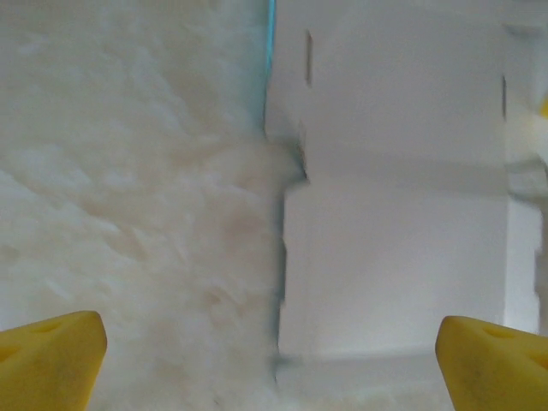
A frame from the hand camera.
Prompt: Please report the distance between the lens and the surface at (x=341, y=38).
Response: Approximately 10.3 in.

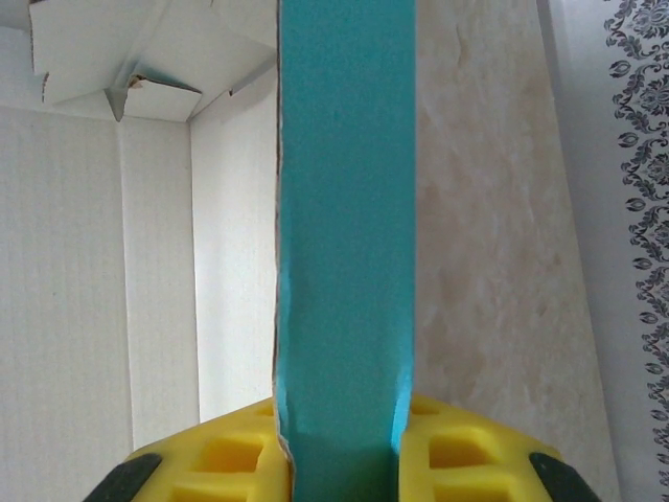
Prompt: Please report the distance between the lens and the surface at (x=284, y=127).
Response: Approximately 2.4 in.

